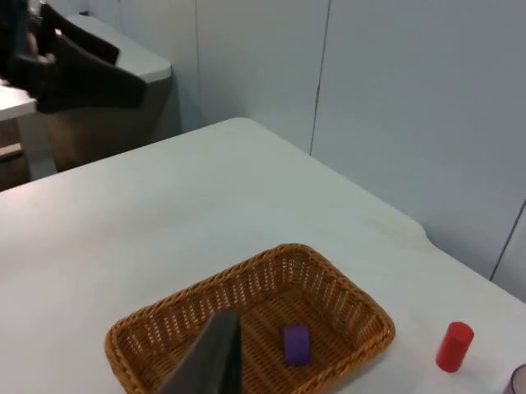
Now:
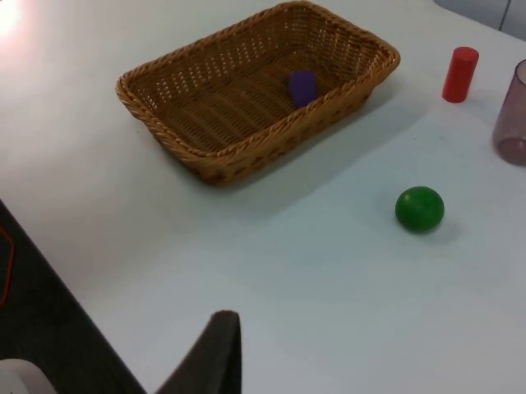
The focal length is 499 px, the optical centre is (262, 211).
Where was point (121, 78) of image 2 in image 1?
[112, 329]
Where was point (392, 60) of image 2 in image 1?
[387, 332]
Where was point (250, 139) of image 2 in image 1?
out of view
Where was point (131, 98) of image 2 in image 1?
[119, 358]
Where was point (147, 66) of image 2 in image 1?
[141, 313]
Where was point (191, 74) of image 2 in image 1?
[185, 316]
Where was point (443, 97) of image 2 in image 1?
[437, 363]
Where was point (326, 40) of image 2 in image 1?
[322, 287]
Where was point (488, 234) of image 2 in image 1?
out of view
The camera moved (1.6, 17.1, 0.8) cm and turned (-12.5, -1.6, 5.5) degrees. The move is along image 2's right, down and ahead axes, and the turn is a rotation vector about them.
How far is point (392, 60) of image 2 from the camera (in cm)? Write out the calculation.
Match in image 1: (387, 332)
Lens distortion: small
With the camera's turn undone = (387, 332) rotated by (12.5, 1.6, -5.5) degrees = (404, 209)
Disparity in y = 209 - 60 = 149 px
Pixels from centre = 209 - 211 = -2 px
Depth = (focal length · move down - pixels from centre · move ahead) / disparity = (499 · 17.1 - (-2) · 0.8) / 149 = (8532.9 - (-1.6)) / 149 = 8534.5 / 149 = 57.3 cm
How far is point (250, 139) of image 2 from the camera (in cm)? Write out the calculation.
Match in image 1: out of view, so can't triangulate
Depth ≈ 50.2 cm
